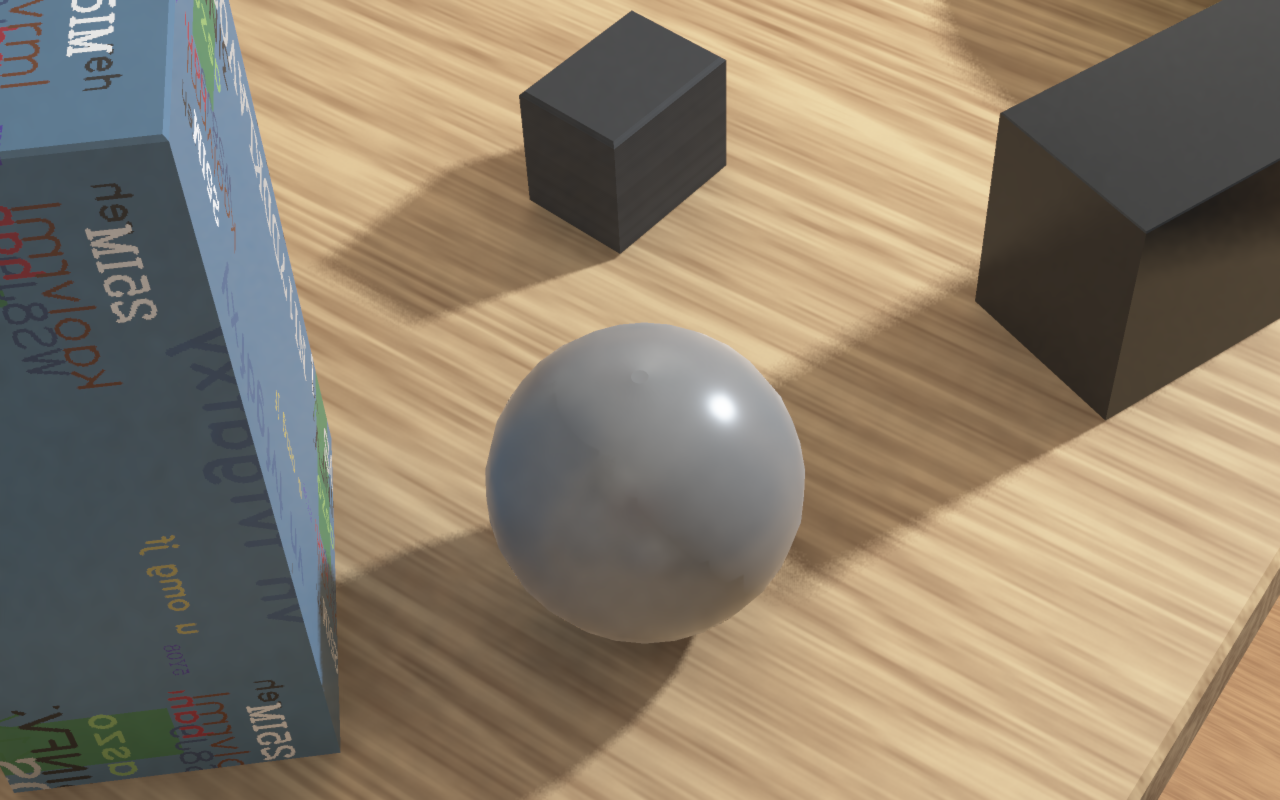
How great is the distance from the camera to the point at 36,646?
38.1cm

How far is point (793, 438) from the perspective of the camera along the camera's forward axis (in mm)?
414

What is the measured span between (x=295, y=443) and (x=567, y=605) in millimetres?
63

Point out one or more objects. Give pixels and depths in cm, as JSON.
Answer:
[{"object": "block", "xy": [625, 130], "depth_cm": 48.9}]

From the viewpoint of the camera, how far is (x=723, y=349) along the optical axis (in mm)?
414

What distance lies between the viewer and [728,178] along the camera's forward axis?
0.532 m

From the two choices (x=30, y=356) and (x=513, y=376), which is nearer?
(x=30, y=356)

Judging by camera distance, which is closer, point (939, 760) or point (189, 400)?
point (189, 400)

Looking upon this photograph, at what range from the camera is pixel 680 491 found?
1.285 ft

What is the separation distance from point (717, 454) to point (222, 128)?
0.372ft

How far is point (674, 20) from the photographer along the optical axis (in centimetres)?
57.5

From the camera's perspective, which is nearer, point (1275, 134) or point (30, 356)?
point (30, 356)

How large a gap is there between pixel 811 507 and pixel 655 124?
0.342 ft

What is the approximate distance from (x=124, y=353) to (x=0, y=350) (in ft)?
0.062

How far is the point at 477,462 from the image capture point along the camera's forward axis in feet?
1.550

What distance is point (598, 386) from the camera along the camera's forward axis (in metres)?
0.399

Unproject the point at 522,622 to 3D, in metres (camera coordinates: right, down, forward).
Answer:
(-0.026, 0.049, 0.443)

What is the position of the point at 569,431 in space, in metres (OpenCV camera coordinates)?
(-0.014, 0.006, 0.396)
